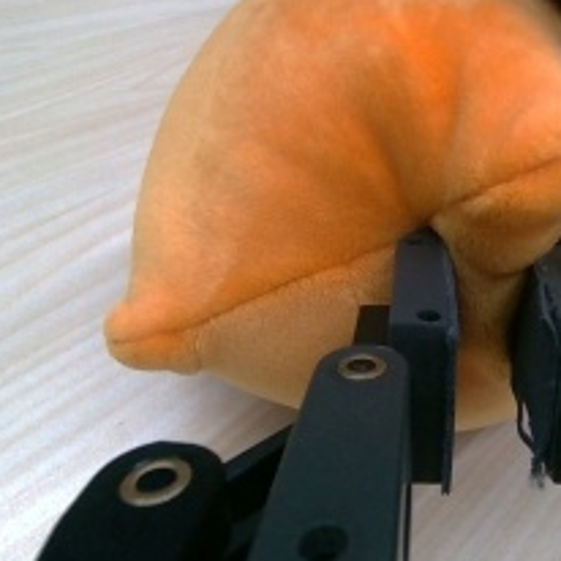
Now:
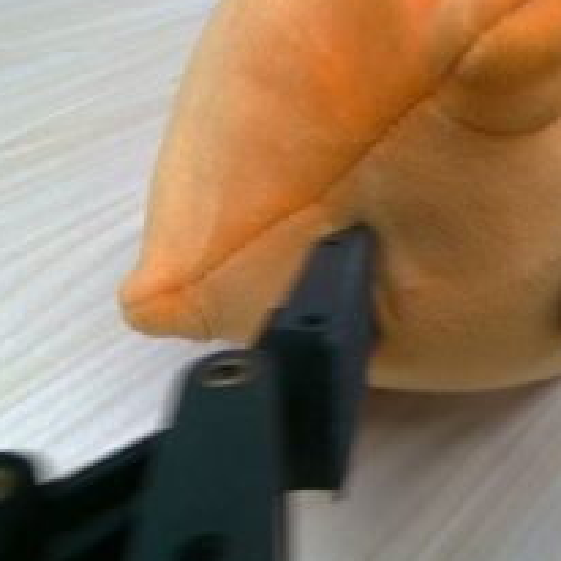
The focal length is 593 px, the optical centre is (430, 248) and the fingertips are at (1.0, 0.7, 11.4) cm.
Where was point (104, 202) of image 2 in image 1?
[60, 208]
